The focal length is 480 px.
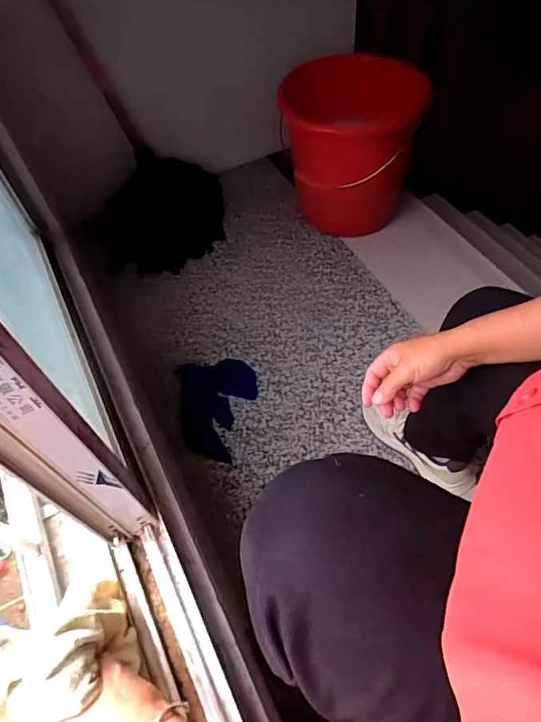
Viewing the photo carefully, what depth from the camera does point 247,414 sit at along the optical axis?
1.055 m

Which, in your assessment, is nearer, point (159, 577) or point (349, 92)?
point (159, 577)

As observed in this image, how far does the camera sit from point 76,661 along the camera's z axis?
1.401 feet

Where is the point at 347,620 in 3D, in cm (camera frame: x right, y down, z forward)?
(4.7, 15.8, 29.6)

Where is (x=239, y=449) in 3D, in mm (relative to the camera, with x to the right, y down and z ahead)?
(-62, 183, 1006)

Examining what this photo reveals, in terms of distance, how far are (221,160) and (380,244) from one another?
2.409 ft

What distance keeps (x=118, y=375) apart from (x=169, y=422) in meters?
0.372

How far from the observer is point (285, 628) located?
30.9cm

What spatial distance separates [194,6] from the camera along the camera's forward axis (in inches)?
50.43

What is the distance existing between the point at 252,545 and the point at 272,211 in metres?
1.221

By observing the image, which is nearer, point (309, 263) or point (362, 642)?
point (362, 642)

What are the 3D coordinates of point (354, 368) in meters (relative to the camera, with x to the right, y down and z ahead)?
(0.194, 0.017, 1.104)

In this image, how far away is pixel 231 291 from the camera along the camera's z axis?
1257 mm

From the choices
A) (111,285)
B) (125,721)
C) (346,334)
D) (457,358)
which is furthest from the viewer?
(111,285)

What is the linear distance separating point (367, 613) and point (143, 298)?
1.078 metres

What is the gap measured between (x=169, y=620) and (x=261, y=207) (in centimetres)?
117.9

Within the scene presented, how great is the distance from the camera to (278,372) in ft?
3.642

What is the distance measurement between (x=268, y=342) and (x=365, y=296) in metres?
0.284

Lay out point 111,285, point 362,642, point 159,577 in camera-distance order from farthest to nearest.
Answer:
point 111,285, point 159,577, point 362,642

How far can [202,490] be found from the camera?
3.173ft

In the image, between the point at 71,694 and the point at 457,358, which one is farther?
the point at 457,358

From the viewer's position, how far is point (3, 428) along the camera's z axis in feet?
1.144

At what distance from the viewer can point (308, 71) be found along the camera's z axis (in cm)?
112.8
